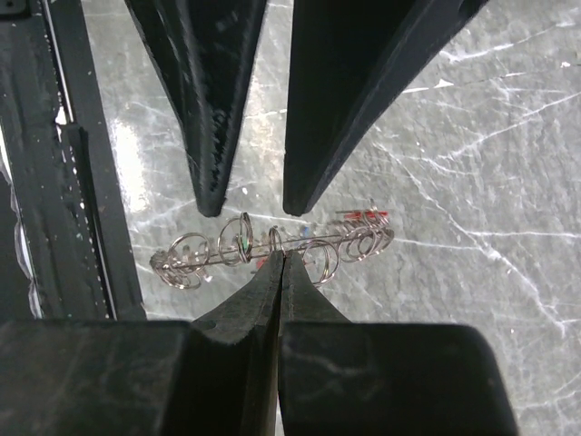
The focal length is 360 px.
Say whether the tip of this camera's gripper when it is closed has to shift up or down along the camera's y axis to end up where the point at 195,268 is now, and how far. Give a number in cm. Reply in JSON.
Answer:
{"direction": "down", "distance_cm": 4.0}

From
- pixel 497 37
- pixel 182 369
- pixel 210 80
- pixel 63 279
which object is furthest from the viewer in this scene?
pixel 497 37

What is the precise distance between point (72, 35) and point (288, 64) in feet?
0.801

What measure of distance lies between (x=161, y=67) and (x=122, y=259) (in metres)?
0.336

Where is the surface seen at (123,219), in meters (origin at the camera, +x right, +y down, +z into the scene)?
(-0.191, 0.003, 0.390)

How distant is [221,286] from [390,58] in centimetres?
35.5

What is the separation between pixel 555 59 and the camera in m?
0.498

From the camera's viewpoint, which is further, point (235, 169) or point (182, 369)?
point (235, 169)

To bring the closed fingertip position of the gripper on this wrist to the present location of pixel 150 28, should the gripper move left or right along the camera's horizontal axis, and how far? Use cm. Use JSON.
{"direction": "left", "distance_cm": 3.6}

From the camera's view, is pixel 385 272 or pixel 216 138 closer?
pixel 216 138

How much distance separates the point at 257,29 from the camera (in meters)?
0.070

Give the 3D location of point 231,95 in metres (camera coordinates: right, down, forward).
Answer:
(-0.015, -0.027, 0.079)

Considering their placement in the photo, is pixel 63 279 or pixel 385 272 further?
pixel 385 272

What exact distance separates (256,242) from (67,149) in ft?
0.751

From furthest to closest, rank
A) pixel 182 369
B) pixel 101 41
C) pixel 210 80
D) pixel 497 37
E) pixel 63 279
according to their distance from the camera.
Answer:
1. pixel 497 37
2. pixel 101 41
3. pixel 63 279
4. pixel 210 80
5. pixel 182 369

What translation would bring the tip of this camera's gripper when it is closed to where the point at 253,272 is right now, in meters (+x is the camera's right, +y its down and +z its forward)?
(-0.044, 0.046, 0.259)

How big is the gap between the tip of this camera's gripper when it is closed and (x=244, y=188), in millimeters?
274

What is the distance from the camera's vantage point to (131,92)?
398mm

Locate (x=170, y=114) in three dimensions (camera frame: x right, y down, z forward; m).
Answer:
(-0.144, -0.115, 0.404)

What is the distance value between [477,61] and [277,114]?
0.287m

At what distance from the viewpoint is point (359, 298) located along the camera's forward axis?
1.405 ft

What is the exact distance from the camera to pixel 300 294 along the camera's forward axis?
97mm

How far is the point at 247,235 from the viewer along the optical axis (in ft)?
1.342

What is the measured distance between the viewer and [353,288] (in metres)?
0.428

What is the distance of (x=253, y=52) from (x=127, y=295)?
0.378 meters

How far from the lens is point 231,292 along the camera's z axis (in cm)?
40.3

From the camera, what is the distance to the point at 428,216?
0.450 metres
